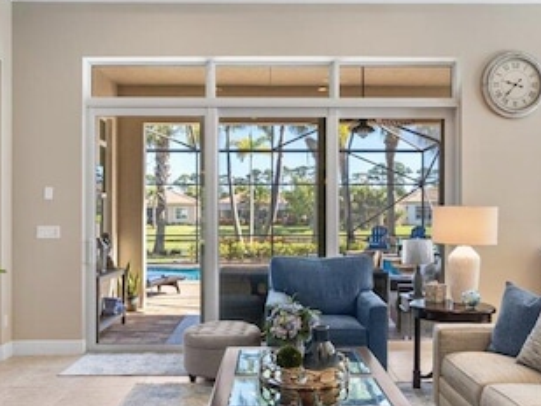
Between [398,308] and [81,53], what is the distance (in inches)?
143

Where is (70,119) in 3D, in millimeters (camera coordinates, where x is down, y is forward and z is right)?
(-731, 5306, -1767)

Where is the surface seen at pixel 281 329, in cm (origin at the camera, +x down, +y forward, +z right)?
(57, 266, 5)

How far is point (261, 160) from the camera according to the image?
5.47 m

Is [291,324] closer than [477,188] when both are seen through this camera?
Yes

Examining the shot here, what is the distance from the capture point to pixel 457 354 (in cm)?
339

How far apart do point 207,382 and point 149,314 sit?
1.45 metres

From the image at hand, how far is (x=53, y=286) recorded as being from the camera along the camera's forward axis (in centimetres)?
525

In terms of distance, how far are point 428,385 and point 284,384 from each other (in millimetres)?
2200

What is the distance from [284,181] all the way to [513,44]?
2350 millimetres

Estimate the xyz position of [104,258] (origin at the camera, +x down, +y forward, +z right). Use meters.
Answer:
(0.51, 5.45, -1.53)

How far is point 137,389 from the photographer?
4170 mm

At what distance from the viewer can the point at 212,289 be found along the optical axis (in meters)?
5.35

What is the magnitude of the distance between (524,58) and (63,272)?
4470 mm

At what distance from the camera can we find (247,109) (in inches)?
213

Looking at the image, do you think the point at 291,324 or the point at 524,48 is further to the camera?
the point at 524,48

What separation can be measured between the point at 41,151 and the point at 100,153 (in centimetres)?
51

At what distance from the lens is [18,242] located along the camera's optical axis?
17.2 feet

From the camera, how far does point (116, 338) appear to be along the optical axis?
543cm

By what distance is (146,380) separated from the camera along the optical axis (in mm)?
4408

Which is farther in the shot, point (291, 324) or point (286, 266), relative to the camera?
point (286, 266)
